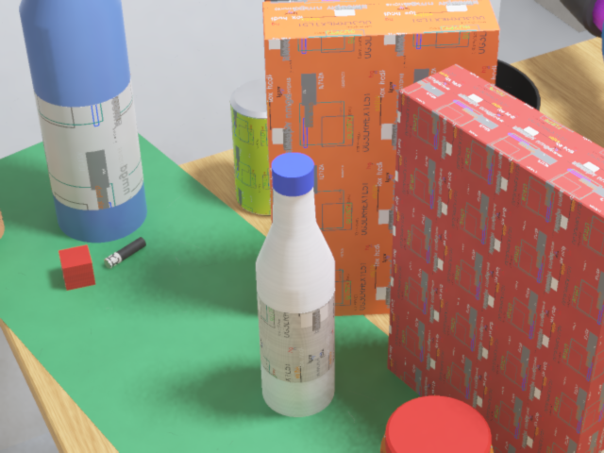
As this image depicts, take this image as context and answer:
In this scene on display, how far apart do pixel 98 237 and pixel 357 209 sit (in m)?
0.29

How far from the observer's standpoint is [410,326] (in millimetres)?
957

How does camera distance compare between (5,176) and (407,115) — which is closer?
(407,115)

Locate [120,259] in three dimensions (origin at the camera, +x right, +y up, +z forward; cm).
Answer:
(-17.0, -3.0, 112.1)

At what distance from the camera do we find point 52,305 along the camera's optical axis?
1.08 metres

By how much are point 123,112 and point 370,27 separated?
0.941ft

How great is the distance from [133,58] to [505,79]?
1.737ft

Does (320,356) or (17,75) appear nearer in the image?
(320,356)

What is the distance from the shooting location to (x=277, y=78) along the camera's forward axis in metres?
0.91

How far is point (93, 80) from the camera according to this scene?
40.99 inches

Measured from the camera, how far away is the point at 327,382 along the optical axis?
0.96m

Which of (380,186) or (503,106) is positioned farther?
(380,186)

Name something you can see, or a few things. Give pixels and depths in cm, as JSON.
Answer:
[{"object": "battery", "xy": [125, 252], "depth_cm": 112.5}]

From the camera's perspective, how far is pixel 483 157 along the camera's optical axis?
79.5cm

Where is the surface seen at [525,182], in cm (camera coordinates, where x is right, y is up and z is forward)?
(14.4, 2.8, 77.2)

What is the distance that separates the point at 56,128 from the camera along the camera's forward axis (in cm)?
107.4

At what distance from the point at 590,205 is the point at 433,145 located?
13.8 centimetres

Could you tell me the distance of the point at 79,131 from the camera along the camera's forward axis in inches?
42.11
